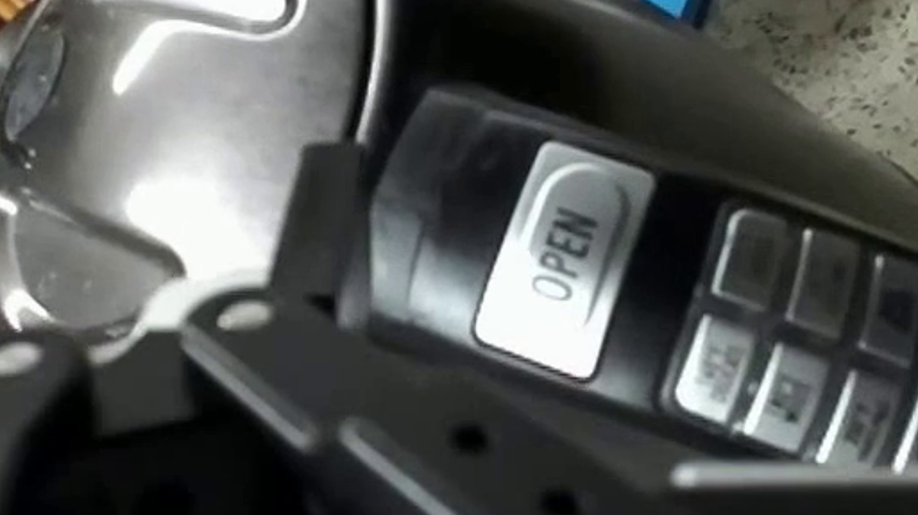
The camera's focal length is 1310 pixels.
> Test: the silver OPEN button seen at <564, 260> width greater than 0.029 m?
no
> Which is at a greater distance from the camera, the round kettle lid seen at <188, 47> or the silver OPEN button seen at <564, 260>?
the round kettle lid
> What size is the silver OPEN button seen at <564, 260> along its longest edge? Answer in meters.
0.03 m
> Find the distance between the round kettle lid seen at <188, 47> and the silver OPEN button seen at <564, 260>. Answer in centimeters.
8 cm
